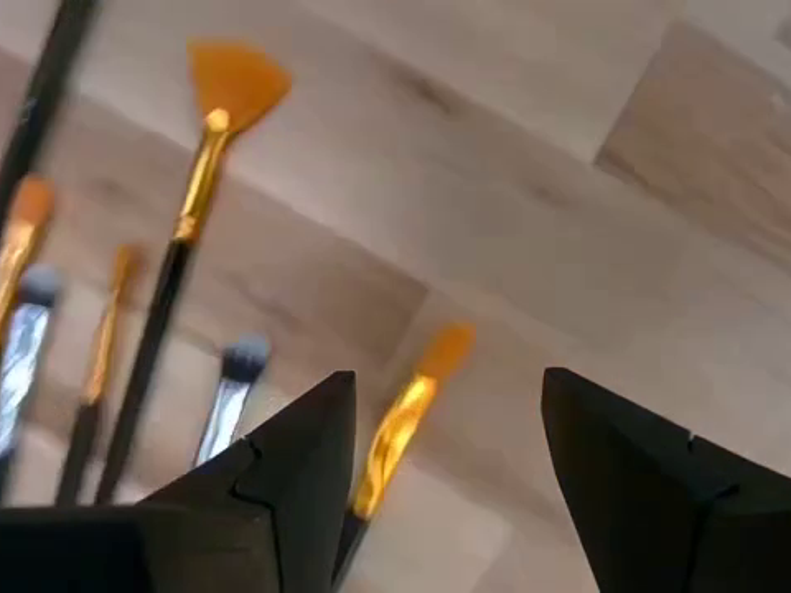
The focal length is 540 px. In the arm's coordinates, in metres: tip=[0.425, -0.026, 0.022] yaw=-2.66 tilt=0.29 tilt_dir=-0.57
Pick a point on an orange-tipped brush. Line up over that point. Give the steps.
Orange-tipped brush: pixel (401, 419)
Going straight down, the gripper lands at: (464, 361)
Error right in the picture ~ -0.015 m
Error up in the picture ~ -0.015 m
Picture right, in the arm's axes = (cos(yaw), sin(yaw)) = (cos(-2.66), sin(-2.66)) = (-0.886, -0.463)
Picture up, in the arm's axes = (-sin(yaw), cos(yaw)) = (0.463, -0.886)
Move = error right * picture right + error up * picture up = -0.015 * (-0.886, -0.463) + (-0.015) * (0.463, -0.886) = (0.006, 0.020) m
New position = tip + move = (0.425, -0.026) + (0.006, 0.020) = (0.431, -0.006) m
Distance to move = sqrt(0.006**2 + 0.020**2) = 0.021 m
Lined up to begin with (within 0.02 m)? 0.021 >= 0.02, so no
